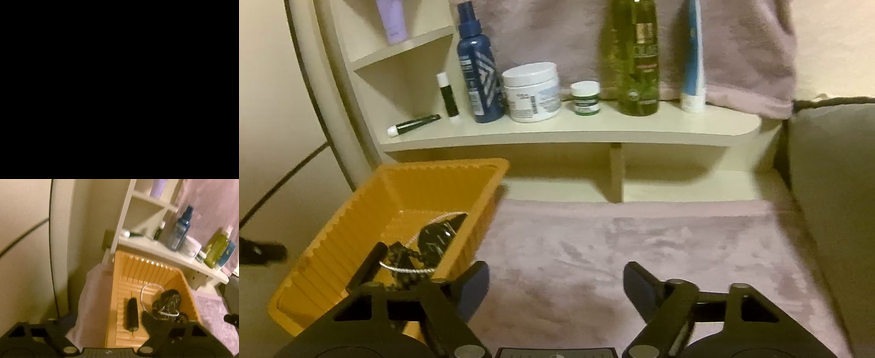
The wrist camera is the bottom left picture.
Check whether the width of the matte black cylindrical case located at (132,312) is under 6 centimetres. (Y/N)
Y.
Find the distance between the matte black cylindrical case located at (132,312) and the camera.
27.0 centimetres.
